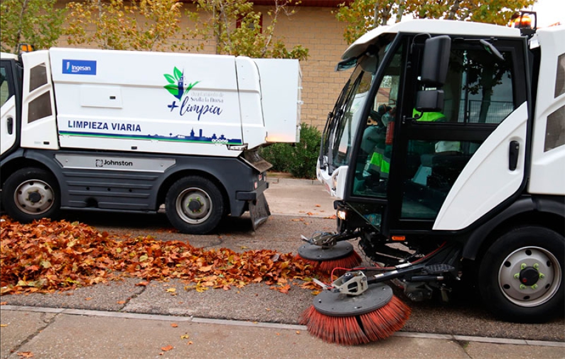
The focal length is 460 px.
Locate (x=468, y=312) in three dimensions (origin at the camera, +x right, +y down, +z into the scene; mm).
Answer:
(1788, 1283, 4473)

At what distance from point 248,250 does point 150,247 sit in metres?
1.29

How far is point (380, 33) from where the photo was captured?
4012mm

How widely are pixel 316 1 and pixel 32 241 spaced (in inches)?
441

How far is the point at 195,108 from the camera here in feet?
22.6

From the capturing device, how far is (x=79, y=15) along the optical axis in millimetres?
12586

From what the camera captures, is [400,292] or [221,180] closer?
[400,292]

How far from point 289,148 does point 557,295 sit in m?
9.60

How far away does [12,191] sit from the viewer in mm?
7121

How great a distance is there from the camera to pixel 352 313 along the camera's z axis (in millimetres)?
3684

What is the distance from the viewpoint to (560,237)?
160 inches

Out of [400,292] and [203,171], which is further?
[203,171]

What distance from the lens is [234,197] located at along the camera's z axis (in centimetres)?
704

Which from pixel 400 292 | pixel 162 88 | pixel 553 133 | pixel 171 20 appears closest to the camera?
pixel 553 133

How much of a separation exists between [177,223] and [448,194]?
4.41m

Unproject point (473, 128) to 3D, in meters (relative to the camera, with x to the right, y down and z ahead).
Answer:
(1.65, -0.44, 4.00)

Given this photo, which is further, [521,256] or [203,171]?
[203,171]

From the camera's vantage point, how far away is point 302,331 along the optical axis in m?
3.92

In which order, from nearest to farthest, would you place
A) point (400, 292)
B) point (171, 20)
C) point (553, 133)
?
1. point (553, 133)
2. point (400, 292)
3. point (171, 20)

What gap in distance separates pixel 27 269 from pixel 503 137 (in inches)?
183

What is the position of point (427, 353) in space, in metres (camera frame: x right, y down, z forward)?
(1.13, 1.36, 3.62)

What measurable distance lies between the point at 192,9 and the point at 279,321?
12661mm

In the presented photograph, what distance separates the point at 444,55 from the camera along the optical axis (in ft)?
11.8
